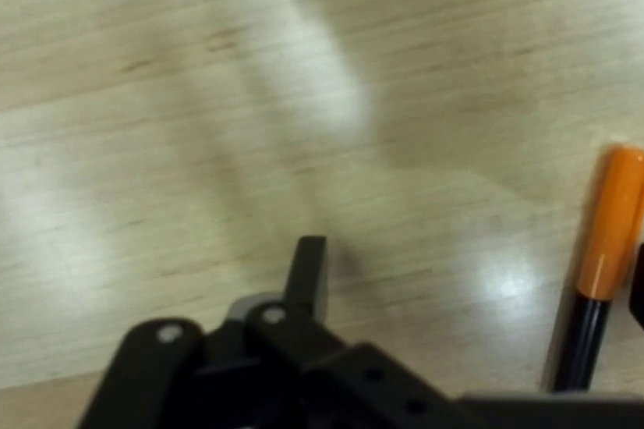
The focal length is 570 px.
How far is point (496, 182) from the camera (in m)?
0.154
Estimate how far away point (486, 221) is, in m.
0.158
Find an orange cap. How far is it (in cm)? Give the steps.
Location: (631, 169)
Opposite edges: (596, 300), (637, 148)
Apparent size = √((637 − 596)² + (300 − 148)²) = 157 px
Physical size ≈ 4.2 cm
Distance = focal length × physical size / apparent size = 570 × 4.2 / 157 = 15.2 cm
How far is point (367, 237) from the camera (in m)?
0.160
